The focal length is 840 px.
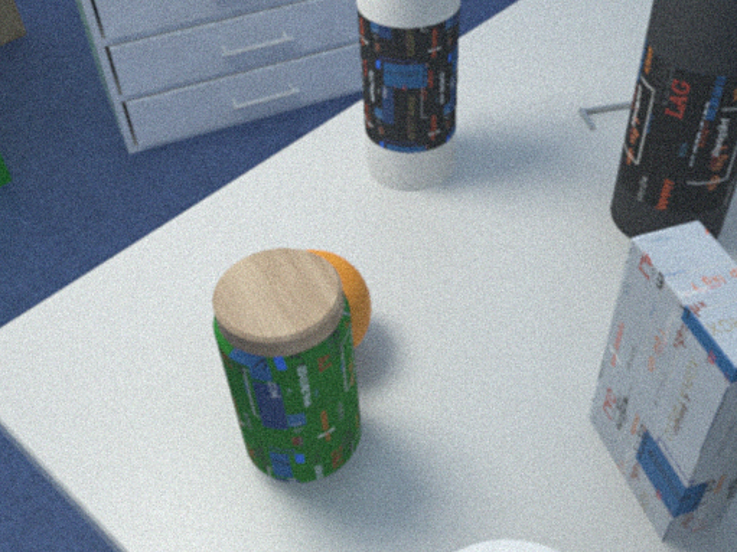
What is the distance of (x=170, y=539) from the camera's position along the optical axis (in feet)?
1.60

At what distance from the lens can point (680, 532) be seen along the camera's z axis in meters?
0.47

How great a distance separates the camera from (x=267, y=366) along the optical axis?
42.5 centimetres

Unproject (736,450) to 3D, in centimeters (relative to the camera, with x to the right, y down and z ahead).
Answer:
(18.5, 8.8, 41.3)

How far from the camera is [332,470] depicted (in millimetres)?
503

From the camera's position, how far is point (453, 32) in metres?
0.61

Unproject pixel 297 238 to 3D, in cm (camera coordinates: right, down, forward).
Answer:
(-5.6, -3.0, 66.2)

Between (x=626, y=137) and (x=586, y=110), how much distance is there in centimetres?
15.5

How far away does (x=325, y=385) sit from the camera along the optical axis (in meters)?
0.45

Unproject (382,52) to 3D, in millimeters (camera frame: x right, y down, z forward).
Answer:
(10, -163, 609)

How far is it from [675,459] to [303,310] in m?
0.21

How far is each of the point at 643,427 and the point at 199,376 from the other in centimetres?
28.9

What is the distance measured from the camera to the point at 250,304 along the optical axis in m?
0.43

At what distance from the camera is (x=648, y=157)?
1.928 feet

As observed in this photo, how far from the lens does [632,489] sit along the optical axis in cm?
49.0
